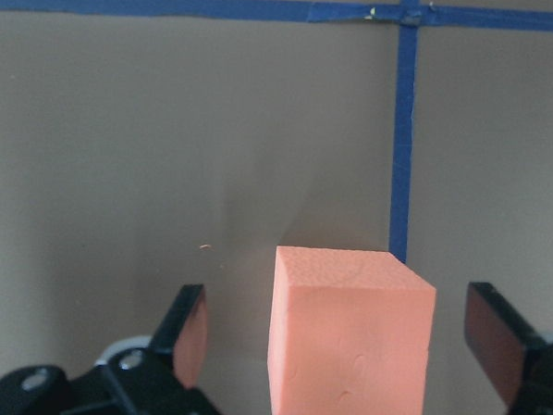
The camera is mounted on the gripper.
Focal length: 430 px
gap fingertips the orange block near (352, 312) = 1 cm
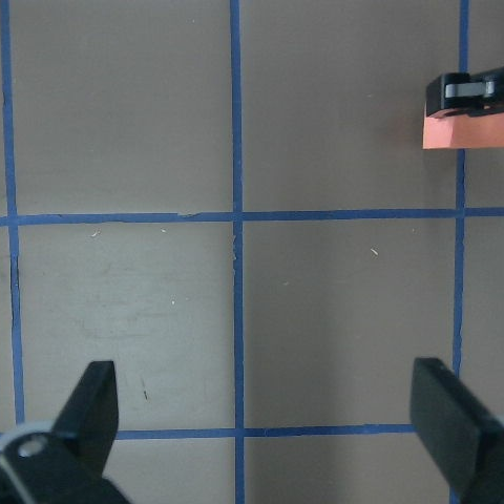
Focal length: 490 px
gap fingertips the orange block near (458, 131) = 38 cm
